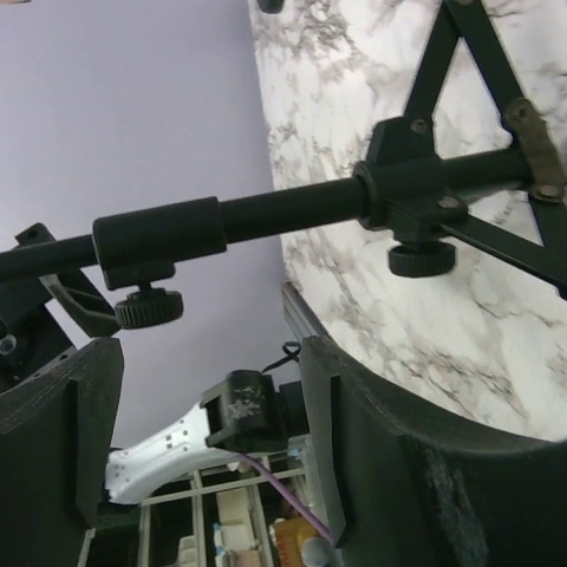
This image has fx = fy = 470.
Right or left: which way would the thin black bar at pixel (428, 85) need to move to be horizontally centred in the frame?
Left
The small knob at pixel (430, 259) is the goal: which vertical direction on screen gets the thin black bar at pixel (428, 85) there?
Down
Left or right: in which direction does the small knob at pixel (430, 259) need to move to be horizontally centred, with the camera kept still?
Left
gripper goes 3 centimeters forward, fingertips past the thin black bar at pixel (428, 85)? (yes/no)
No
